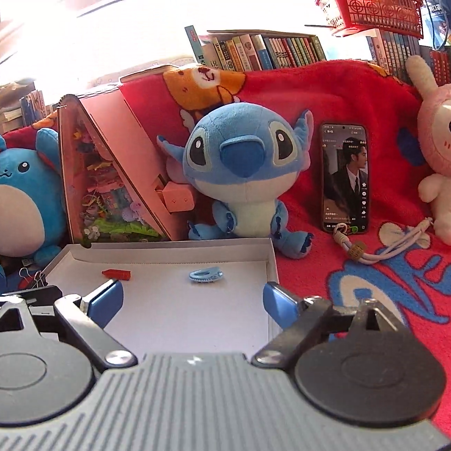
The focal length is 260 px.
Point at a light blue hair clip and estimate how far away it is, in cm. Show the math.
Position in the image: (206, 275)
Endpoints: (190, 279), (222, 272)
Apparent span = sqrt((222 - 190)**2 + (279 - 272)**2) = 33 px
Real span ~ 3.8 cm
Depth = focal length * real span / apparent span = 260 * 3.8 / 33 = 29.9 cm
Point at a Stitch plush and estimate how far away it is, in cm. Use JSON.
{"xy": [244, 167], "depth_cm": 26.4}
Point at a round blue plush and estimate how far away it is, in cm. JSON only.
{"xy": [13, 198], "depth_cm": 30.9}
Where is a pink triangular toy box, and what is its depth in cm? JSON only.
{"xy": [101, 173], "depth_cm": 32.8}
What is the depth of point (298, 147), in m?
0.28
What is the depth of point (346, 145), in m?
0.32
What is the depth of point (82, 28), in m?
0.49
